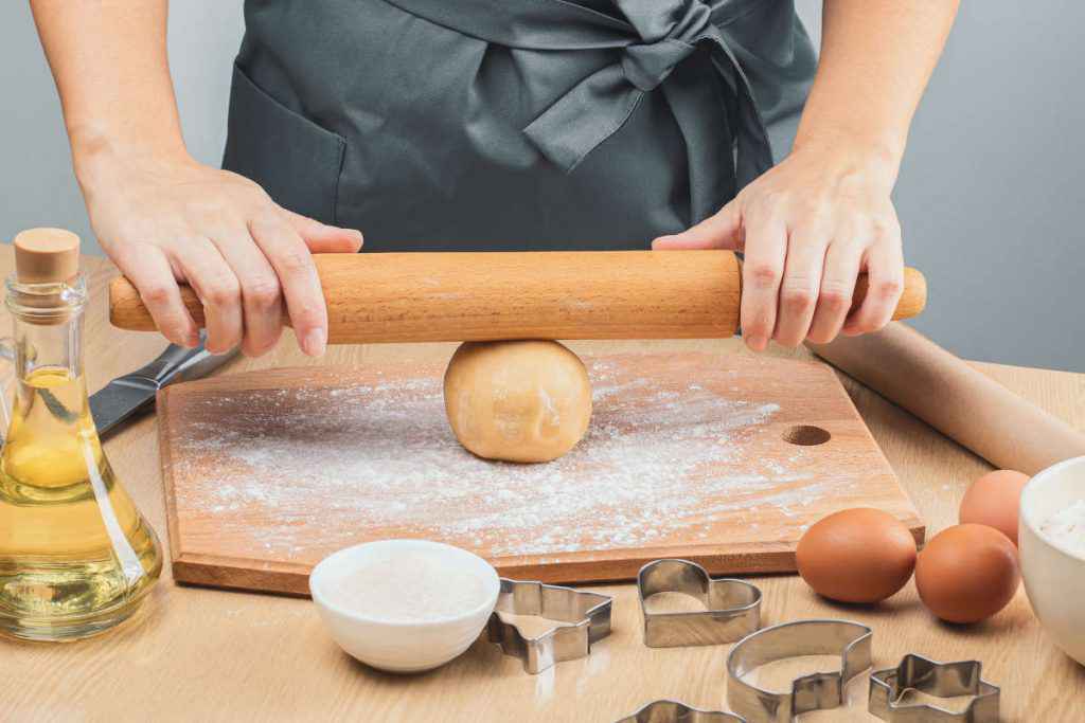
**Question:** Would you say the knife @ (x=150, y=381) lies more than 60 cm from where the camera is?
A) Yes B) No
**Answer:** A) Yes

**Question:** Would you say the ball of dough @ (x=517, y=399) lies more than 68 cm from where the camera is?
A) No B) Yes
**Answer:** B) Yes

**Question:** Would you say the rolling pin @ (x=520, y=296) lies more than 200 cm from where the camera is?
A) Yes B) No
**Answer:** B) No

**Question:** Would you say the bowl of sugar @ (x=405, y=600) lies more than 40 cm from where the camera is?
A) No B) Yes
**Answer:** B) Yes

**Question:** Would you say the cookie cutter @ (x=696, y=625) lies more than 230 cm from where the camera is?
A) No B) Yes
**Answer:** A) No

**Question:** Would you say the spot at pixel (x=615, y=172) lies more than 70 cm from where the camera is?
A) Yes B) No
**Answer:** A) Yes

